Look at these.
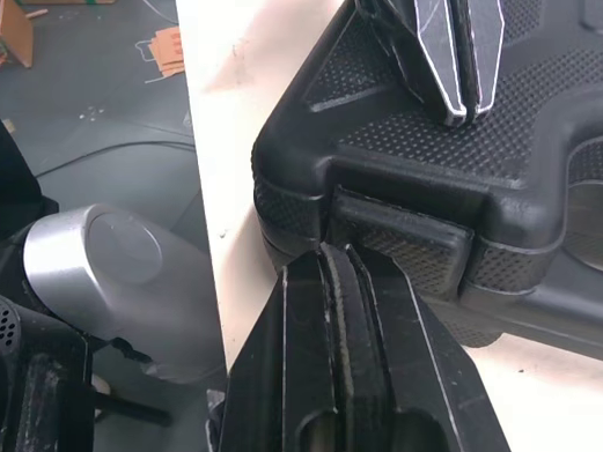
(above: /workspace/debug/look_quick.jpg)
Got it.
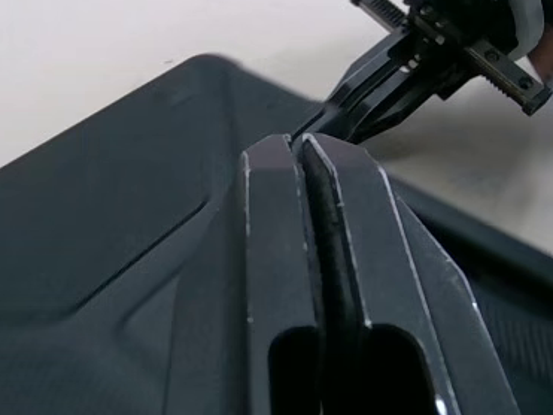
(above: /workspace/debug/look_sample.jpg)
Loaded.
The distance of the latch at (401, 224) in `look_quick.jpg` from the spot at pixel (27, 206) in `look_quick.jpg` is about 961 millimeters.
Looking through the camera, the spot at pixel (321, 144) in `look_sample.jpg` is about 86 millimeters away.
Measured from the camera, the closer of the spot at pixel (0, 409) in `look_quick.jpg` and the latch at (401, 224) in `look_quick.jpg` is the latch at (401, 224) in `look_quick.jpg`.
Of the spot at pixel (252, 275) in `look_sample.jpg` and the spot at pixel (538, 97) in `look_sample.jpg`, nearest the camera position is the spot at pixel (252, 275) in `look_sample.jpg`.
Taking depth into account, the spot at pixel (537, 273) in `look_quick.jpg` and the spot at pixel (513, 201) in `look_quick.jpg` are 19 millimeters apart.
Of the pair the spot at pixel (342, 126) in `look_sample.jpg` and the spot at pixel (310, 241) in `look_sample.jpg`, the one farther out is the spot at pixel (342, 126) in `look_sample.jpg`.
